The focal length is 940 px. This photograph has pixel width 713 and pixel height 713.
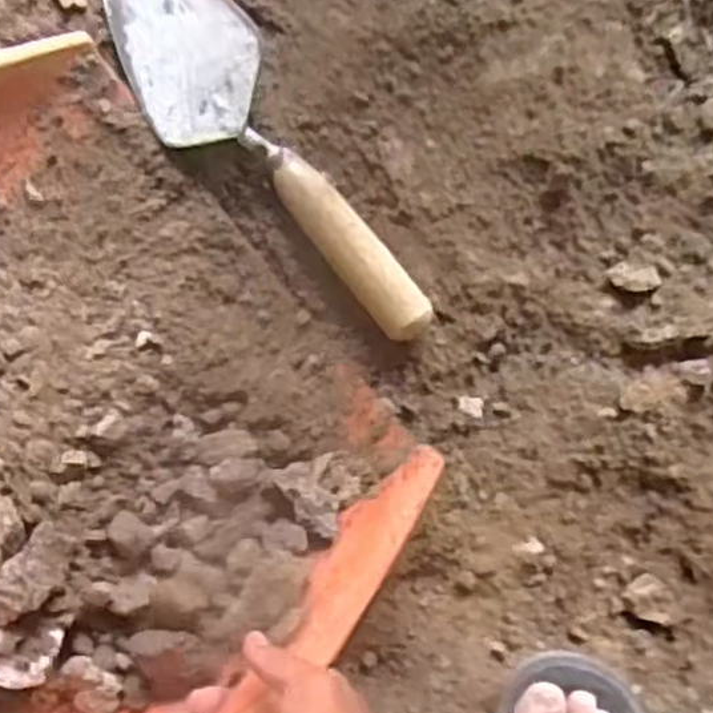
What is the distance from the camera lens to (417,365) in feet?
2.01

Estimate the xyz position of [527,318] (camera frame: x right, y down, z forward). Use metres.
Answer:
(0.108, -0.023, 0.619)

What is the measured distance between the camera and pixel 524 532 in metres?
0.61

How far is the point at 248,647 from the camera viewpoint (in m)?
0.47

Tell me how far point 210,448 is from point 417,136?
0.23 meters

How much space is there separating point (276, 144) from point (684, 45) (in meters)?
0.25

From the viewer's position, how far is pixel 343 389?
1.944ft

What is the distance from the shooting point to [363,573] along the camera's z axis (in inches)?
21.19

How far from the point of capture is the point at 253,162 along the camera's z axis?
58.6 cm

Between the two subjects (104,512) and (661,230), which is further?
(661,230)

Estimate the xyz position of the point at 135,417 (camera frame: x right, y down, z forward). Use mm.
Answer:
(-130, 35, 544)

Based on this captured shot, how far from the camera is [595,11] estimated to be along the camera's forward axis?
0.60m

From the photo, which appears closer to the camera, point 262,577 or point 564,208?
point 262,577

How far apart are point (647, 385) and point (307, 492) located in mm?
232

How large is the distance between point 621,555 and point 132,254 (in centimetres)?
37.1

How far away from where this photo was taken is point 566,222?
61.3cm

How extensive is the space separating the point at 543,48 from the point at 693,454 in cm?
27.1

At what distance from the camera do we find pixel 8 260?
1.878 ft

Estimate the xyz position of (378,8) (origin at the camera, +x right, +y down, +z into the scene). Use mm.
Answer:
(12, -207, 597)

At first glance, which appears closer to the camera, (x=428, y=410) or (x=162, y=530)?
(x=162, y=530)

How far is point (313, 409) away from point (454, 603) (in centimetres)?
15.5
